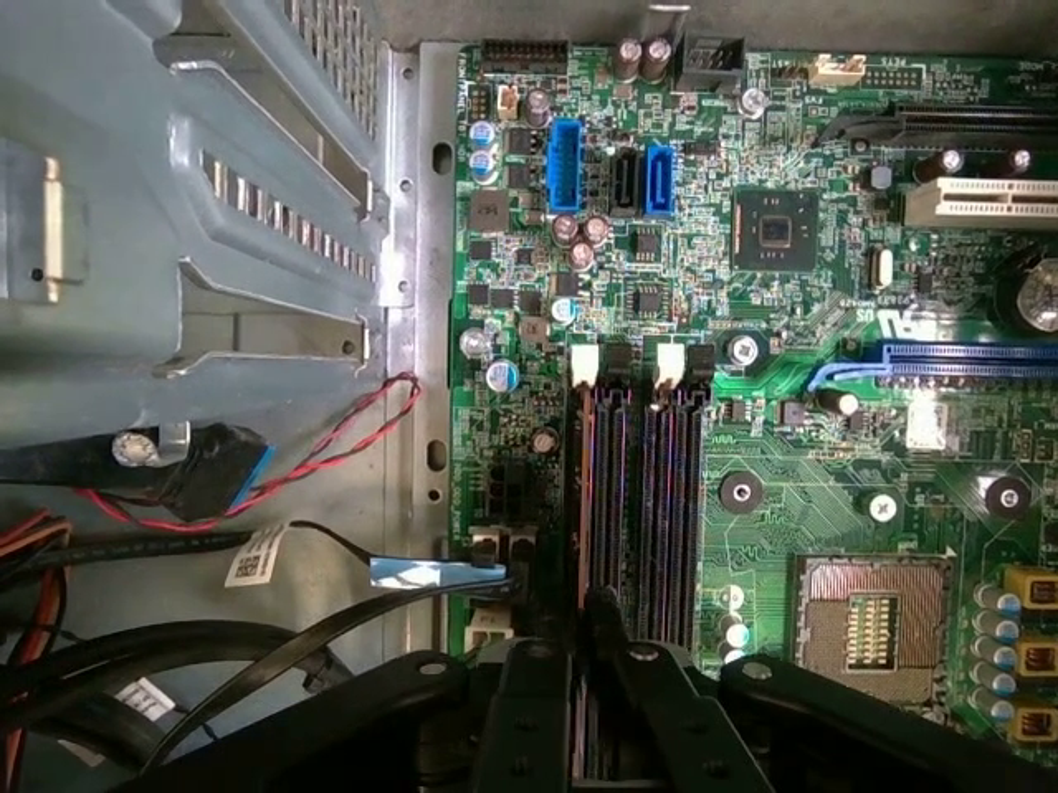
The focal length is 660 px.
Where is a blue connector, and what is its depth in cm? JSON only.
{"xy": [658, 197], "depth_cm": 16.7}
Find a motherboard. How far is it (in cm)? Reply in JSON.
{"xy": [754, 326], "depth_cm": 17.6}
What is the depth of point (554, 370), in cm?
17.7
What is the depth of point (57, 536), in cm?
17.2
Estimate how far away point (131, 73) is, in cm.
6.5
